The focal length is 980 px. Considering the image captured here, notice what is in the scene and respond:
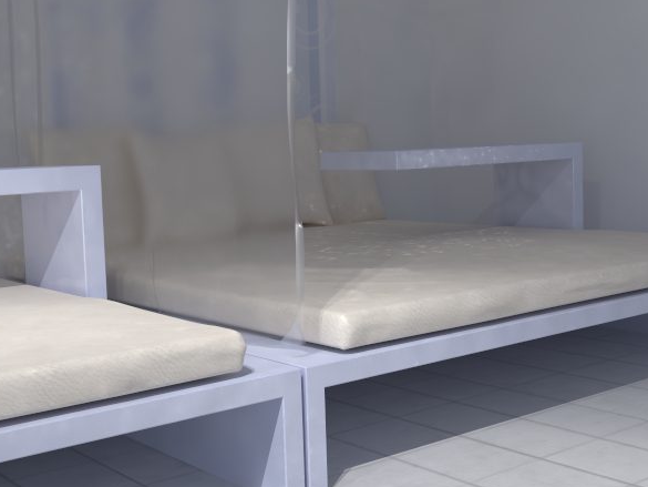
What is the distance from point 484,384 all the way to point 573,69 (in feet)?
6.50

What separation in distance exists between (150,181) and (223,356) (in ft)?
2.36

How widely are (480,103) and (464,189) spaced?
0.45m

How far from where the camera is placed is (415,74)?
5.20 metres

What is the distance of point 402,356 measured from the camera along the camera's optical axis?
2.36 meters

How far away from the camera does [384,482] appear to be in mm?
2310

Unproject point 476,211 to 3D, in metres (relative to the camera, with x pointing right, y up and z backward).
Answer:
(0.78, 0.17, -5.12)

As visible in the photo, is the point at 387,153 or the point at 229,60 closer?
the point at 229,60

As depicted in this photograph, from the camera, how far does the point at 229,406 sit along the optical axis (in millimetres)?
2041

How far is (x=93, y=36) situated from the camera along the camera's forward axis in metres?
2.80

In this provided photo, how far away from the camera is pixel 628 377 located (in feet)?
10.7

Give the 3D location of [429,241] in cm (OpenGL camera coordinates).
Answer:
(39, 1, -366)

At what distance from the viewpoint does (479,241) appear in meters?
3.56

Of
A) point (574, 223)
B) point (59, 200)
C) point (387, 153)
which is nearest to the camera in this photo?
point (59, 200)

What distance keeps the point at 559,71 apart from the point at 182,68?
105 inches

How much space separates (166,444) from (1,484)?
427 millimetres

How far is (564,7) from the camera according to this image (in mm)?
4605

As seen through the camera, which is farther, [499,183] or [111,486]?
[499,183]

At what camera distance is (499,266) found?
118 inches

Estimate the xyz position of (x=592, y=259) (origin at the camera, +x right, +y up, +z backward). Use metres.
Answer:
(0.82, -0.05, -3.10)

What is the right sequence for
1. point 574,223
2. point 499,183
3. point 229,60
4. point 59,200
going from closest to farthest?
point 229,60 < point 59,200 < point 574,223 < point 499,183

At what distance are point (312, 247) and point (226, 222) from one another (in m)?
1.30

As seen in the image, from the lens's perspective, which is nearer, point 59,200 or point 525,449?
point 525,449
